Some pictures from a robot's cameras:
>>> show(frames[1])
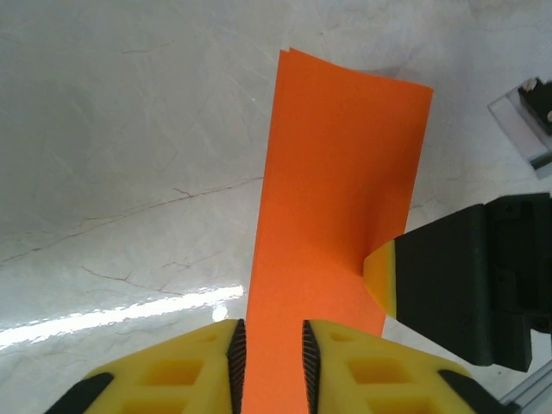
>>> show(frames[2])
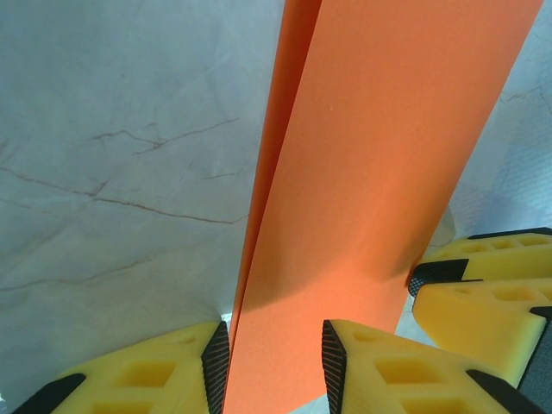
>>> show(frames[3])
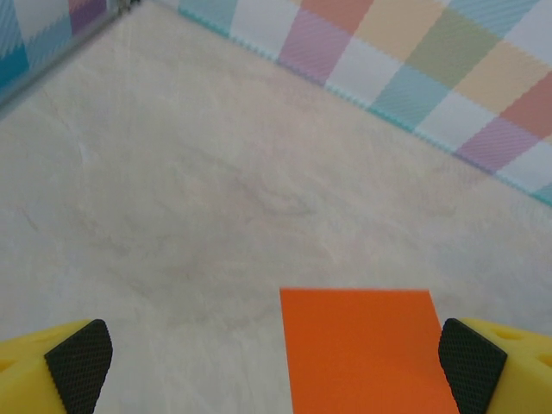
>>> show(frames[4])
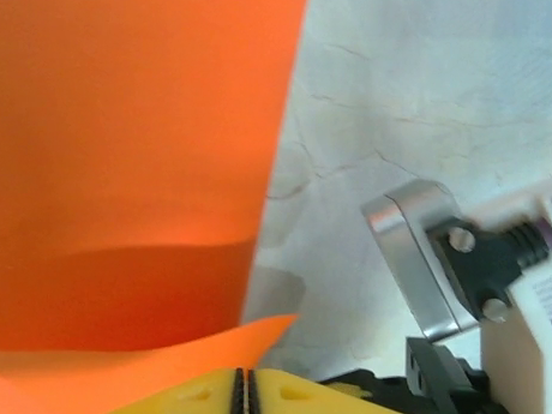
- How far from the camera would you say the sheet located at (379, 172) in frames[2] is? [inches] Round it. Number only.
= 4
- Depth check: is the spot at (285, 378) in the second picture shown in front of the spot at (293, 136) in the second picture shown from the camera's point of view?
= no
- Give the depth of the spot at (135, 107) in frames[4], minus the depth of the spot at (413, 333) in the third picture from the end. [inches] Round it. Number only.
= -3
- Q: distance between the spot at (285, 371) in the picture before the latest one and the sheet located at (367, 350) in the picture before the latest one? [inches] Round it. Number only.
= 4
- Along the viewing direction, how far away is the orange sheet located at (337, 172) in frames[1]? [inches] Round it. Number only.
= 7
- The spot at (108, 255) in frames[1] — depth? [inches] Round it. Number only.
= 5
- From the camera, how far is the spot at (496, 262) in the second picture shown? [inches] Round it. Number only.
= 5
